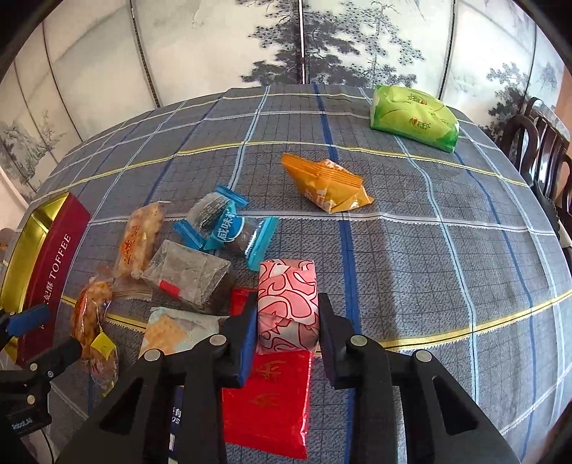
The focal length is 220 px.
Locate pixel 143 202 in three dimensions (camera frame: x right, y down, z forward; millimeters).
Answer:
(-165, -45, 212)

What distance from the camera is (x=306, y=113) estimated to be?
304 mm

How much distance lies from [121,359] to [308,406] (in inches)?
5.70

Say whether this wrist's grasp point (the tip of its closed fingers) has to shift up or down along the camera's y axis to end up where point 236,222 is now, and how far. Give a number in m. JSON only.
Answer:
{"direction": "up", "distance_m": 0.050}

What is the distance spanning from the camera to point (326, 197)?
0.557ft

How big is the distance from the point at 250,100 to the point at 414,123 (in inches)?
11.73

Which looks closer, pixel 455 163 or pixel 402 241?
pixel 402 241

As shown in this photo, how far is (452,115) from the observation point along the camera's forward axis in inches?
8.47

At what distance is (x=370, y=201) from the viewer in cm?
18.8

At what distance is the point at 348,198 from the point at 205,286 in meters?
0.127

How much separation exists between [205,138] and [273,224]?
0.689ft

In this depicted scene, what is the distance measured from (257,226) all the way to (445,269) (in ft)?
0.517

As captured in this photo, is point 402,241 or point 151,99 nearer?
point 402,241

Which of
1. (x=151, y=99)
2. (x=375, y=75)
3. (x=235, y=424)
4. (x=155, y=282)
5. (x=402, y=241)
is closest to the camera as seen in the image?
(x=235, y=424)

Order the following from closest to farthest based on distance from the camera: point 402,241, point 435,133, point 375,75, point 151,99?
point 402,241 → point 435,133 → point 375,75 → point 151,99

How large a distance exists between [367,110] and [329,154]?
178 millimetres

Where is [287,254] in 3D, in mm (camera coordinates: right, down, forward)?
(1, 9, 165)

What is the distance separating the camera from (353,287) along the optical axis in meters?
0.147

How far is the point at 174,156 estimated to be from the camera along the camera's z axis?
0.848 feet

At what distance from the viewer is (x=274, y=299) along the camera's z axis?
0.106 metres

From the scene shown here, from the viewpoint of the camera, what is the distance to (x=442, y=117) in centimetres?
21.9

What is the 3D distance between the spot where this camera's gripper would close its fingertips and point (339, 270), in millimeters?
47

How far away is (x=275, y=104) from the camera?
33.4 cm

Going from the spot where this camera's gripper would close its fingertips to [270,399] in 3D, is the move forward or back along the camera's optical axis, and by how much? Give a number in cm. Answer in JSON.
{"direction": "back", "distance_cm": 3.0}

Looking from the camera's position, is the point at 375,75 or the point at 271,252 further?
the point at 375,75

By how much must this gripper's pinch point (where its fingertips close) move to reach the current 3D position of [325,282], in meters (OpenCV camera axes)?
(0.026, -0.008, 0.021)

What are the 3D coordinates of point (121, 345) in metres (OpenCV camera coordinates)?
(-0.133, 0.084, 0.125)
